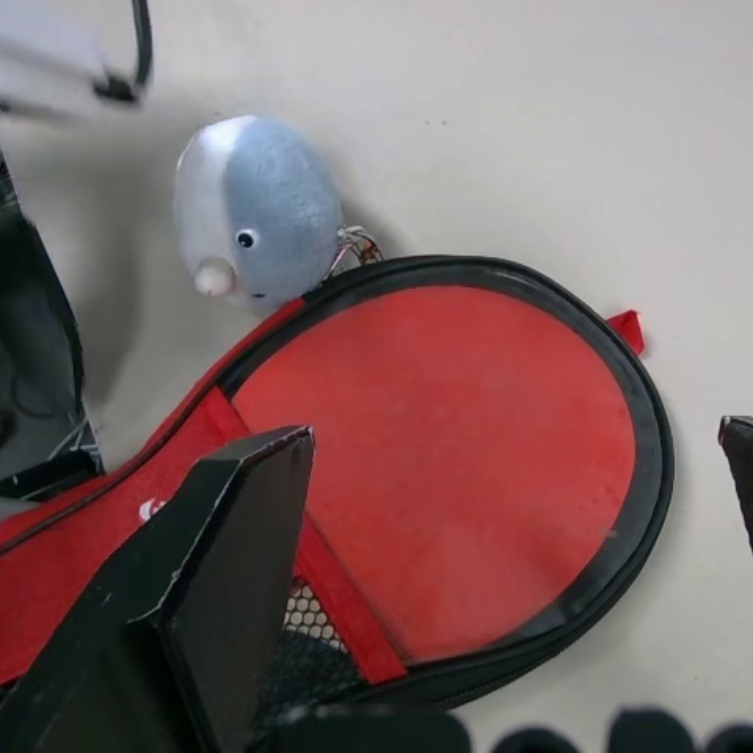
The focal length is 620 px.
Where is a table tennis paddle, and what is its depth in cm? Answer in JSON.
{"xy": [454, 457], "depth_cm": 23.5}
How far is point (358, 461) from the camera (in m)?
0.23
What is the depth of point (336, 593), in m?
0.20
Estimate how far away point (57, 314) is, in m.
0.22
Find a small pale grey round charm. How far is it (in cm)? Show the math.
Pixel: (256, 204)
Edge pixels: (200, 129), (304, 294)
Size in the image = √((304 - 200)² + (294 - 129)²) = 195 px
Real size ≈ 7.4 cm
Distance = focal length · real size / size in the image = 620 · 7.4 / 195 = 23.5 cm
